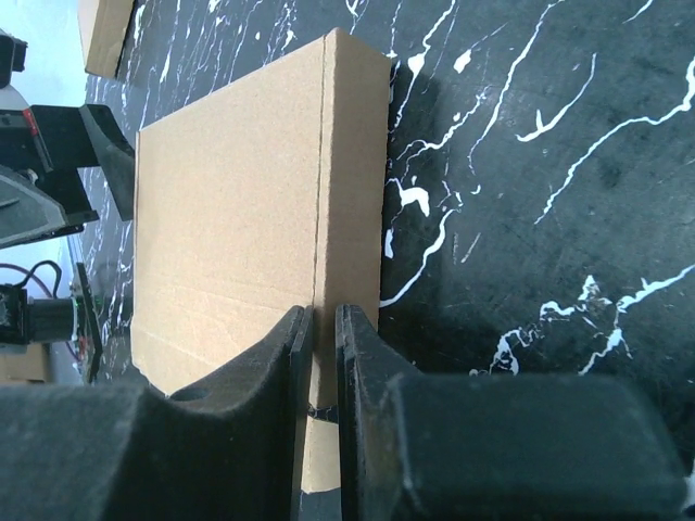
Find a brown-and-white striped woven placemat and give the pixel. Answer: not visible
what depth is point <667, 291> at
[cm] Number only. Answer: 9.8
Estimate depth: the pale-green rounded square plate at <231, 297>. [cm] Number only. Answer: not in frame
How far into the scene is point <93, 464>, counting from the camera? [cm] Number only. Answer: 3.1
